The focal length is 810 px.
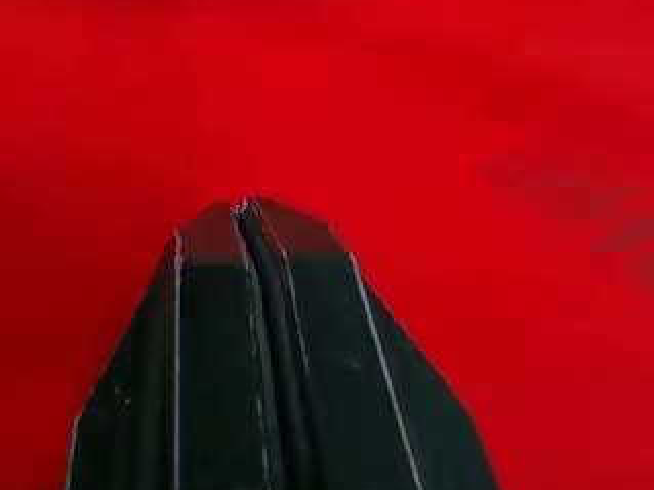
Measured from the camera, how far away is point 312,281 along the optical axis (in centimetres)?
7.2

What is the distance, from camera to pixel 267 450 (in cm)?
6.1

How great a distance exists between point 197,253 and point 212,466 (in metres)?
0.02

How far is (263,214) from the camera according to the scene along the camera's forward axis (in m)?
0.09

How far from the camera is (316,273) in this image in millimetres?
73

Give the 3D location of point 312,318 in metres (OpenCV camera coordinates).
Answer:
(-0.001, 0.006, 0.069)

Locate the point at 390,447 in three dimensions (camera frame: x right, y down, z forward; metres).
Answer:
(0.004, 0.015, 0.063)

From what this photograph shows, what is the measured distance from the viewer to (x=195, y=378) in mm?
64

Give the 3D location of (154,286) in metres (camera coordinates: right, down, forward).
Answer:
(-0.016, 0.004, 0.074)

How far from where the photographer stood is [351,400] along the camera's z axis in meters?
0.06

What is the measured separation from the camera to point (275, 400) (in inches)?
2.52

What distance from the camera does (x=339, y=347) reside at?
68 millimetres

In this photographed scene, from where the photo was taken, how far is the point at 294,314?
0.07 meters
